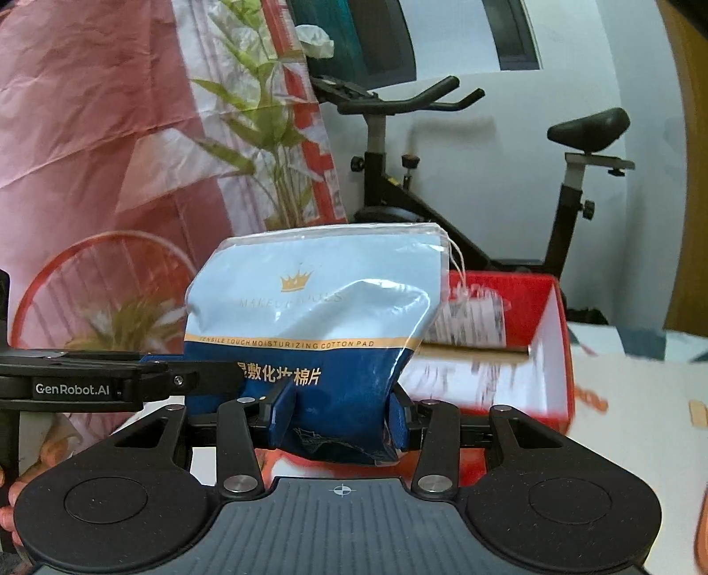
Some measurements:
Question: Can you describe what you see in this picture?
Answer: A black gripper holds a blue and white plastic package of cotton pads in front of an open red box, with a pink plant-print sheet and an exercise bike behind.

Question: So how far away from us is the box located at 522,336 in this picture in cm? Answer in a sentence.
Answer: Measured from the camera, the box located at 522,336 is 41 centimeters away.

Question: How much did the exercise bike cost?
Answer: I can't tell its price from a photo.

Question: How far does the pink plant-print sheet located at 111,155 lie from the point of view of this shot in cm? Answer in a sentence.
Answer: Relative to the camera, the pink plant-print sheet located at 111,155 sits at a depth of 41 centimeters.

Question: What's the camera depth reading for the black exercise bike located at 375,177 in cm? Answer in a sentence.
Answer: The scene depth at the black exercise bike located at 375,177 is 96 centimeters.

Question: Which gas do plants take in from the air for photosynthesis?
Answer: Carbon dioxide

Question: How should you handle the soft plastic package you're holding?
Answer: Grip it gently but firmly at the sides so the soft bag doesn't get crushed, torn or dropped.

